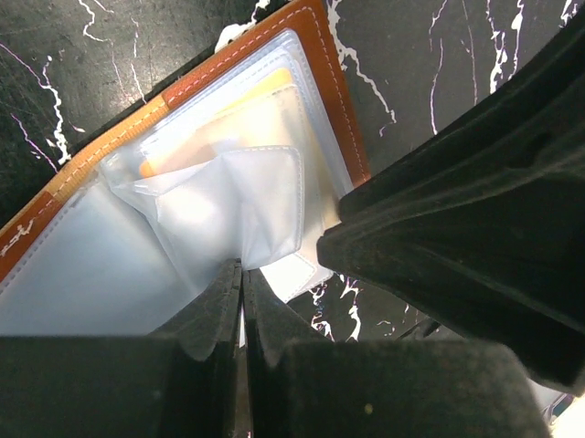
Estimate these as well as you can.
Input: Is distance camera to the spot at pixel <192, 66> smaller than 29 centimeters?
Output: Yes
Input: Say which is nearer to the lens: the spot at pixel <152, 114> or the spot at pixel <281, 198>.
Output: spot at pixel <152, 114>
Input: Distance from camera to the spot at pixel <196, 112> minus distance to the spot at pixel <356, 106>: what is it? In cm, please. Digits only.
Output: -4.4
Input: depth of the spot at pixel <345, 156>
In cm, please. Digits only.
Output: 16.3
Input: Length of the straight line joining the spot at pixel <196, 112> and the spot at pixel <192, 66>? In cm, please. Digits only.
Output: 1.4
